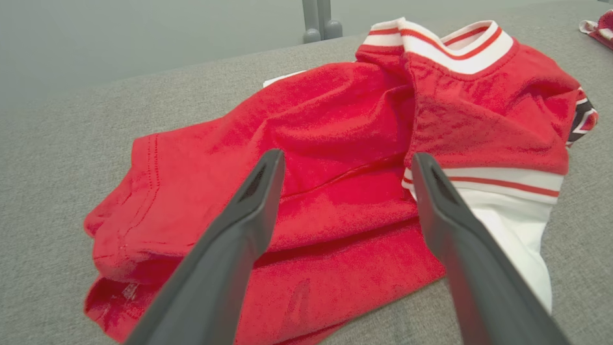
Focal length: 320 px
The distance from the camera to the spot at 596,277 is 6.4in.
When the spot at 246,58 and the spot at 245,226 are compared by distance to the camera, the closer is the spot at 245,226.
The Euclidean distance from the spot at 608,46 to the spot at 501,174 measures 12.5in.
The camera is separated from the spot at 338,42 by 14.4in.
Going straight from the spot at 23,58 to the spot at 338,42 covers 21.9in.
